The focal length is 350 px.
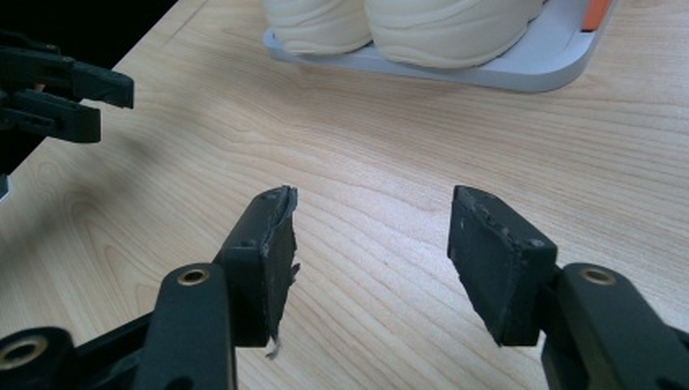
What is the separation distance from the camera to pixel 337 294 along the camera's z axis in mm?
169

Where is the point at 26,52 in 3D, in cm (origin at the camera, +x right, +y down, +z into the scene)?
(-21.9, -9.9, 24.3)

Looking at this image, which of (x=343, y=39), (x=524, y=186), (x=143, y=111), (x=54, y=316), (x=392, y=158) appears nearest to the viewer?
(x=524, y=186)

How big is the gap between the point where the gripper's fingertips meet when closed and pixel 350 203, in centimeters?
8.0

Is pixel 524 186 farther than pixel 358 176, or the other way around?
pixel 358 176

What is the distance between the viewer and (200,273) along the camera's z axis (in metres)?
0.071

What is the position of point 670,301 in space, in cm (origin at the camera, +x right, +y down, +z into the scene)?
(11.1, 3.6, 11.9)

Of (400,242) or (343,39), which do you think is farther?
(343,39)

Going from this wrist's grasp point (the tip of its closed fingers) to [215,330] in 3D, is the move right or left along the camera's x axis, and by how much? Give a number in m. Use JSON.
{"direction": "left", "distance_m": 0.029}

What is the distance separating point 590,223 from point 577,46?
89mm

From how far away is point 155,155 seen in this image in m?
0.300

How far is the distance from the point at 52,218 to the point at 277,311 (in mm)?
343

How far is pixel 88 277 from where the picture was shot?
253mm

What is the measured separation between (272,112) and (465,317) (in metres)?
0.193

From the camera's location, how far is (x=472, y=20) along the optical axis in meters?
0.165

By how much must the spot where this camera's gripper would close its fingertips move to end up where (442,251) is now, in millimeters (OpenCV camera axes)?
(36, 17, 46)

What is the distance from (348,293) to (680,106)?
6.46 inches

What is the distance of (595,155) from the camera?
0.152 m

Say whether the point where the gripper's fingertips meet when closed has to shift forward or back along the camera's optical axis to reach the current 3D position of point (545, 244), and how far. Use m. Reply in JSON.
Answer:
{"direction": "back", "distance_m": 0.042}

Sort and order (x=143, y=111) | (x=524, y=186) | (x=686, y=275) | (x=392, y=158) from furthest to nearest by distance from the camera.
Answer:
(x=143, y=111)
(x=392, y=158)
(x=524, y=186)
(x=686, y=275)

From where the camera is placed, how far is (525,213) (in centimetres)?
15.2

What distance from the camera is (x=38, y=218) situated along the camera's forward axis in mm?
328

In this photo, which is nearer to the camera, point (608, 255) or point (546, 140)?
point (608, 255)

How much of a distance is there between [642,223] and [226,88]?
295 mm

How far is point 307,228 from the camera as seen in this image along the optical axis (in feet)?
0.641

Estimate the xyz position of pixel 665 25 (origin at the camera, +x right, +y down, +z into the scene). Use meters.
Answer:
(0.156, -0.083, 0.170)

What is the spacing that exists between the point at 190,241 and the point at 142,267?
4.1cm
